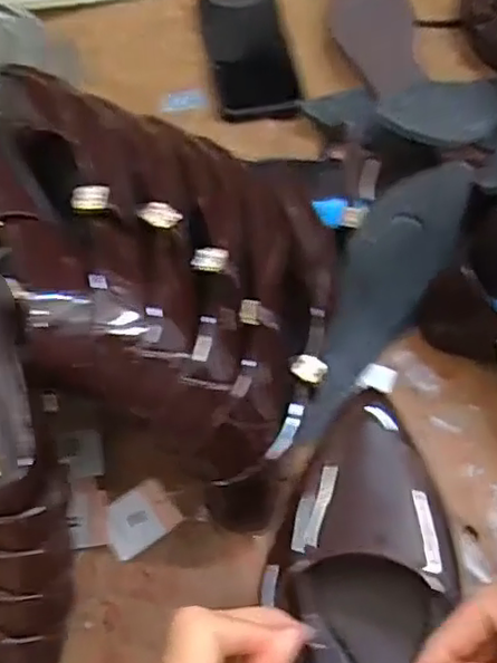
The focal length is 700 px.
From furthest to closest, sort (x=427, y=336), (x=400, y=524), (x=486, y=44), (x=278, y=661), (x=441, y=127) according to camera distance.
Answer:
(x=486, y=44), (x=441, y=127), (x=427, y=336), (x=400, y=524), (x=278, y=661)

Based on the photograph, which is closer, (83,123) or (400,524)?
(400,524)

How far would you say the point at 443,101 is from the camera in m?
0.652

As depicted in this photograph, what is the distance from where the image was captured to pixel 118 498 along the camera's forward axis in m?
0.480

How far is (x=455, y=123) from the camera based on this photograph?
61.7cm

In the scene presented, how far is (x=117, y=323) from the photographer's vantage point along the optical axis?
1.303ft

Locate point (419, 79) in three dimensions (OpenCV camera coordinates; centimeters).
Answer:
(15.7, -22.7, 68.5)

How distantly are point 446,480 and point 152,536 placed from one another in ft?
0.692

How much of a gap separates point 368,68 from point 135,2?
0.239 meters

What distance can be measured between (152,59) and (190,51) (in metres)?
0.037

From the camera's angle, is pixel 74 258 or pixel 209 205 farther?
pixel 209 205

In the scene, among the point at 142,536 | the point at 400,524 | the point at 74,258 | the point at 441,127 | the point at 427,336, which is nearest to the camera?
the point at 400,524

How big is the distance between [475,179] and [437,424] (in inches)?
7.48

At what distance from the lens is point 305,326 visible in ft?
1.517

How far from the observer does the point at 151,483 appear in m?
0.486

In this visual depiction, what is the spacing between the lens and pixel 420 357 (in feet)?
1.750

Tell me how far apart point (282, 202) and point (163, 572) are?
0.886 ft

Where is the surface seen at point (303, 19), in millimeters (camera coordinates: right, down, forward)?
(53, -294, 726)

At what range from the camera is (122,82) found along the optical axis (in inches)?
26.63

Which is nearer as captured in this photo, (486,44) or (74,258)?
(74,258)

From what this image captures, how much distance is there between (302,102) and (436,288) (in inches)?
9.01

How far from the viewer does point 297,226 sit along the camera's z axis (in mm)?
503

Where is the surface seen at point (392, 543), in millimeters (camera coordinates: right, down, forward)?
(70, 103, 329)
